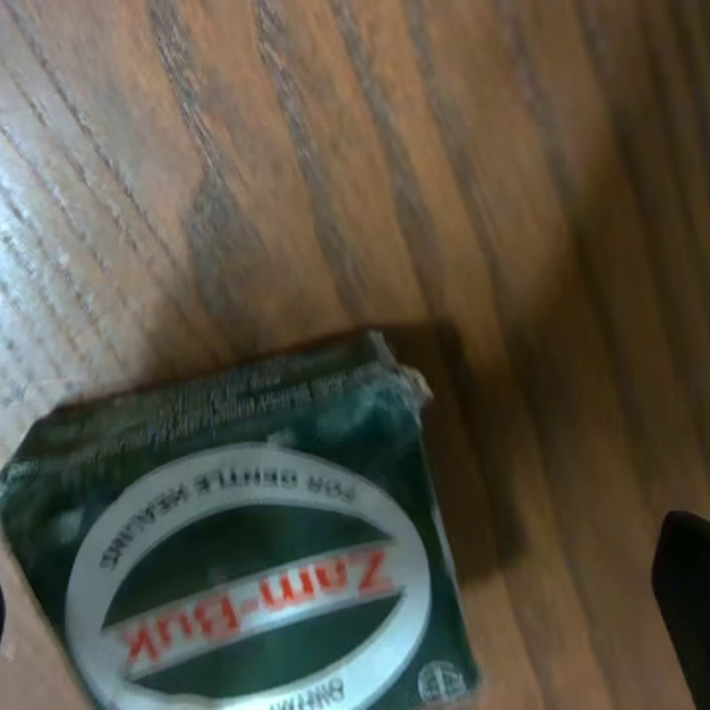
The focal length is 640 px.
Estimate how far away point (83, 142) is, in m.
0.10
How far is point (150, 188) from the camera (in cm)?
10.1
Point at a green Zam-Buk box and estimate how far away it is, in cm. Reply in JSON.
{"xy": [215, 503], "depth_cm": 8.8}
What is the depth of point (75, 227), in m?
0.10
